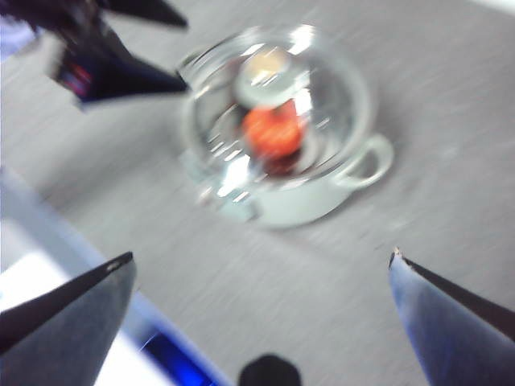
measured fingertip distance to the pumpkin at pixel x=273, y=131 (centimeters): 34.3
